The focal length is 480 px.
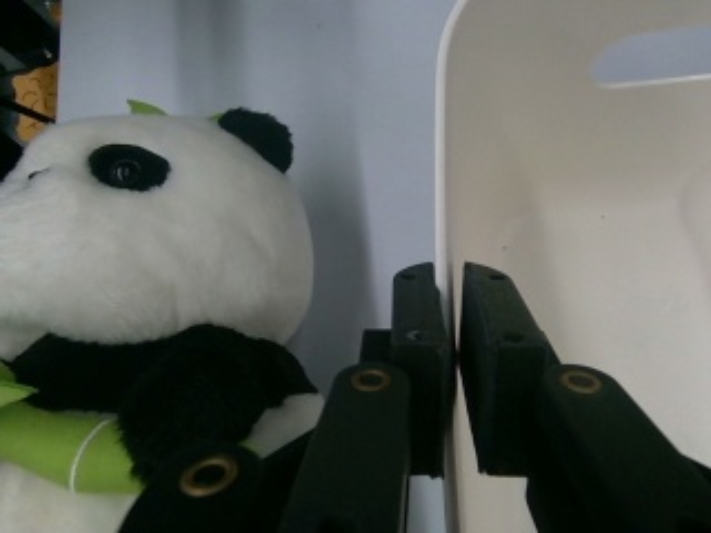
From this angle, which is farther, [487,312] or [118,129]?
[118,129]

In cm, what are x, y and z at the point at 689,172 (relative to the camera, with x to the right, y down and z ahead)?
(15.7, -4.4, 21.1)

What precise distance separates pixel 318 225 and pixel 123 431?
0.152m

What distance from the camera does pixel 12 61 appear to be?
4.057 ft

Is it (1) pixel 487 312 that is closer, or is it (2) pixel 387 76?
(1) pixel 487 312

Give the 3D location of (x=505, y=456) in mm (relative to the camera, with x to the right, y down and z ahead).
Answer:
(25, 31, 77)

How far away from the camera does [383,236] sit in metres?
0.253

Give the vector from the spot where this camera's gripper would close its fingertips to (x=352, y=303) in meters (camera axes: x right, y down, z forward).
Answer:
(-0.020, 0.012, 0.137)

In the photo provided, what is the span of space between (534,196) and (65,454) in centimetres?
20.8

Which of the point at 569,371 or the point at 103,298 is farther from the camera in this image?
the point at 103,298

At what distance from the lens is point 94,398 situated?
0.152 m

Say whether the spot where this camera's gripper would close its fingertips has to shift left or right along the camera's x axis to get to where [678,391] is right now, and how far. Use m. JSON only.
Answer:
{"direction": "right", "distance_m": 0.127}

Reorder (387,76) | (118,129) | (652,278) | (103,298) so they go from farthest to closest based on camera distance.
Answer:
(387,76) > (652,278) > (118,129) > (103,298)

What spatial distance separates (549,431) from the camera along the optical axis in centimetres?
6.4

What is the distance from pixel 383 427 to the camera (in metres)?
0.061

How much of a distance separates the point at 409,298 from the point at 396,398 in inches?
1.11

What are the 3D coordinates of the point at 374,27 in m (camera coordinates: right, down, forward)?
(0.012, -0.143, 0.288)

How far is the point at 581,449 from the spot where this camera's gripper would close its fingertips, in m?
0.058

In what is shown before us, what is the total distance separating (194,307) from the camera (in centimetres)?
16.5

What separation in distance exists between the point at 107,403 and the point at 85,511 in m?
0.029

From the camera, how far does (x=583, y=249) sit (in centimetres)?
22.6

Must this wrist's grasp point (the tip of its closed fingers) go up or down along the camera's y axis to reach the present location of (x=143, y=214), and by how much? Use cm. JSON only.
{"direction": "up", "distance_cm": 2.4}

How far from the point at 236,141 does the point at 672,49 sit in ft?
0.757

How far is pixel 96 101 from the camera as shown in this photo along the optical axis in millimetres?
318

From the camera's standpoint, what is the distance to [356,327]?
244 mm

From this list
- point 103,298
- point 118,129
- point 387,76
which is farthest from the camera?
point 387,76

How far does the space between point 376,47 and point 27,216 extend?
20.4cm
